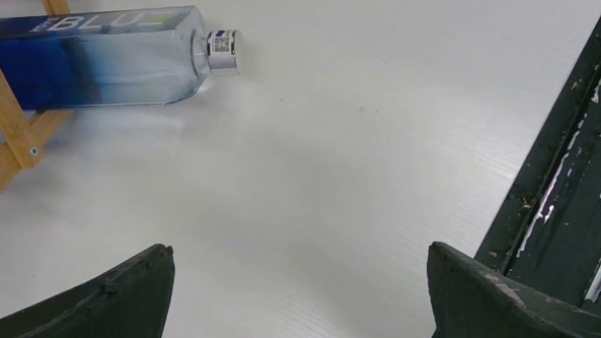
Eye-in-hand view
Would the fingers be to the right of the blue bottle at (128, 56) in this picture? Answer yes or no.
Yes
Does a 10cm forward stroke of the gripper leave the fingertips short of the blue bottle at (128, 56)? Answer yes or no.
Yes
